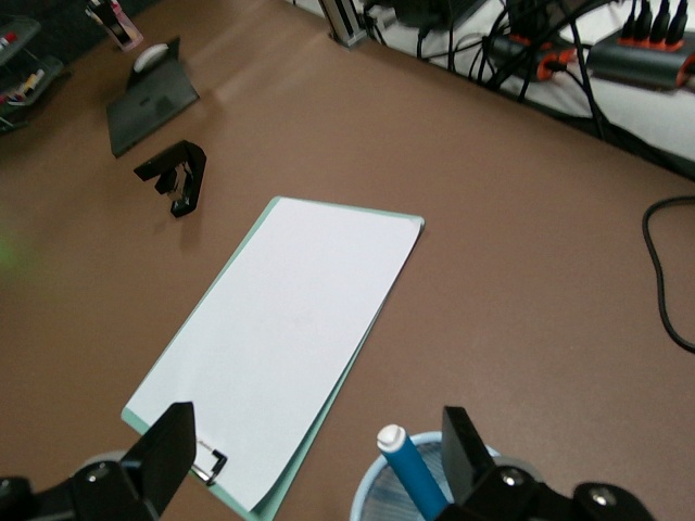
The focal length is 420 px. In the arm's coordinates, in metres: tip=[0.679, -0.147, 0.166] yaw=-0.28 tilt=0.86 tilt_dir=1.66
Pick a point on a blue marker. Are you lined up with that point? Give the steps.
Blue marker: at (418, 480)
Spot straight below the gripper: (381, 454)
Gap right in the image ≈ 0.020 m
Gap up in the image ≈ -0.015 m
Image right, in the arm's axes = (cos(yaw), sin(yaw)) = (cos(-0.28), sin(-0.28)) = (0.961, -0.276)
Image up, in the arm's axes = (-sin(yaw), cos(yaw)) = (0.276, 0.961)
Move = gap right × image right + gap up × image up = 0.020 × (0.961, -0.276) + (-0.015) × (0.276, 0.961) = (0.015, -0.020) m
Goal = tip + move = (0.679, -0.147) + (0.015, -0.020) = (0.694, -0.167) m
Distance to move = √(0.015² + (-0.020)²) = 0.025 m
Lined up (within 0.02 m)? 0.025 ≥ 0.02, so no
